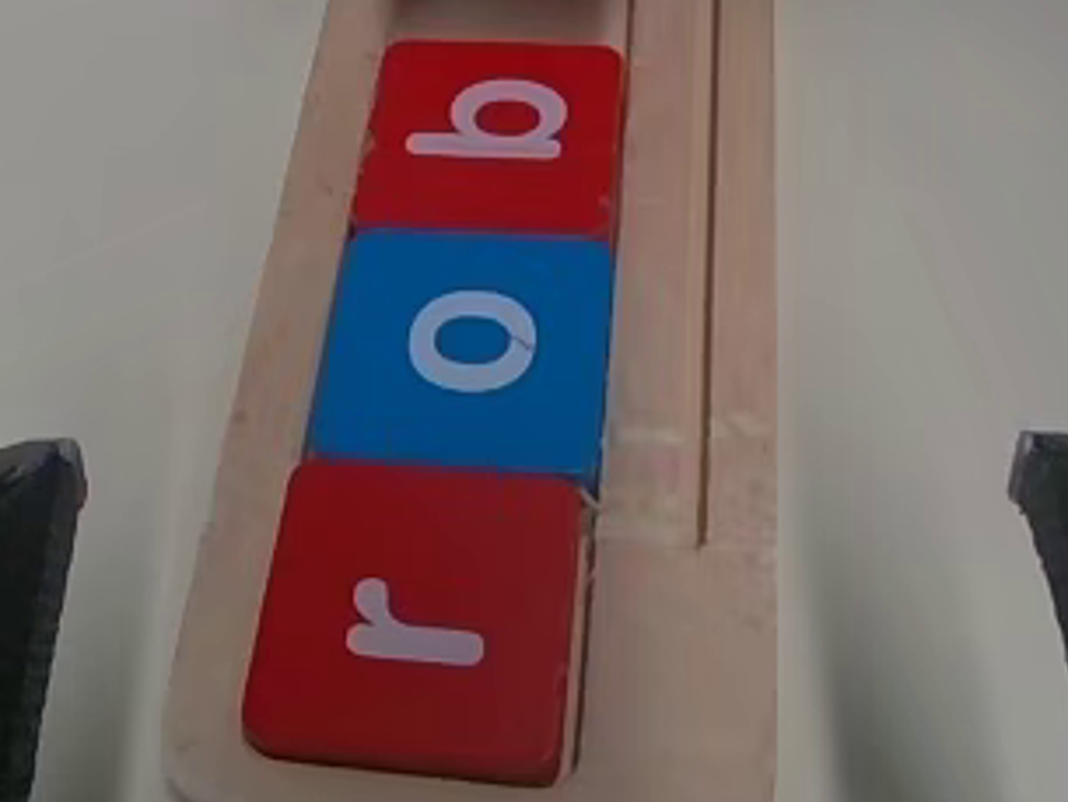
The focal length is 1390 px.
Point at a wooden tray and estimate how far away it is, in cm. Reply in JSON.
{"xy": [670, 782], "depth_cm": 13.1}
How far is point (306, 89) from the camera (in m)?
0.185
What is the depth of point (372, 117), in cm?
17.5
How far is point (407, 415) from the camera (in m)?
0.150
